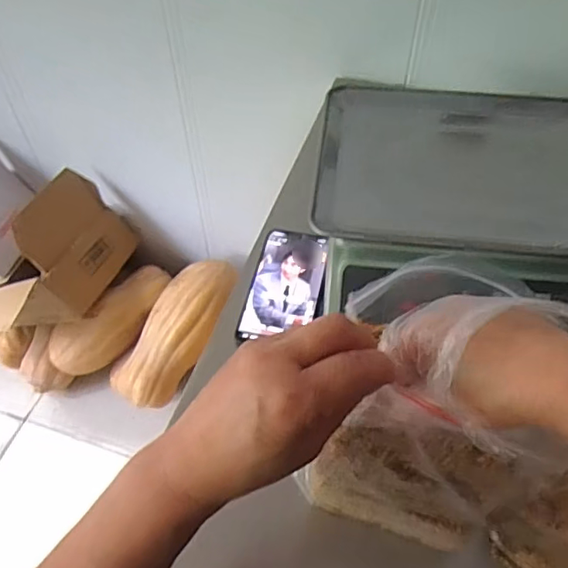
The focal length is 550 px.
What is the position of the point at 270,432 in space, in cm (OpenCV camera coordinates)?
(-0.6, 6.4, 23.6)

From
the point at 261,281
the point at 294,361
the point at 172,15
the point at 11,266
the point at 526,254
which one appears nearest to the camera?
the point at 294,361

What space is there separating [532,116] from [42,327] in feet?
3.844

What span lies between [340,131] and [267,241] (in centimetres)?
15.3

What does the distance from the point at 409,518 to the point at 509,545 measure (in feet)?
0.315

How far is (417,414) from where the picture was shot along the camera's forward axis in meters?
0.296

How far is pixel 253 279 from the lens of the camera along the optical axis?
0.618 m

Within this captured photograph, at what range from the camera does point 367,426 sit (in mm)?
328

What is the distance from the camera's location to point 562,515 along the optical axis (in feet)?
1.331

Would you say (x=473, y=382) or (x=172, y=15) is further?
(x=172, y=15)

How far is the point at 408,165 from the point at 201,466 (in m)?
0.421

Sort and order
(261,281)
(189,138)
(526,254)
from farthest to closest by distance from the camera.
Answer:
1. (189,138)
2. (261,281)
3. (526,254)

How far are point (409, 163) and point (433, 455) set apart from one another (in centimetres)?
33.6

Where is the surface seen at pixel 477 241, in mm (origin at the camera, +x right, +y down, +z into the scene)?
(184, -40, 524)

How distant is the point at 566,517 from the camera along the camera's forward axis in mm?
405

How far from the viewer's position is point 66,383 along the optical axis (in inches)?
53.84

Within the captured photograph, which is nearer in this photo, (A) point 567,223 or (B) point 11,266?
(A) point 567,223

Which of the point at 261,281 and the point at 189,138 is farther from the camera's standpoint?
the point at 189,138

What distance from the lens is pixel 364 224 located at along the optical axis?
527 mm

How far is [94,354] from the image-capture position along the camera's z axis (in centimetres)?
126.0

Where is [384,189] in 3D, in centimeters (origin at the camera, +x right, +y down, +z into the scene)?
(10.1, -9.5, 55.2)

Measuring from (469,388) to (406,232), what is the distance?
28.5cm

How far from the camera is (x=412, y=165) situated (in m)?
0.575
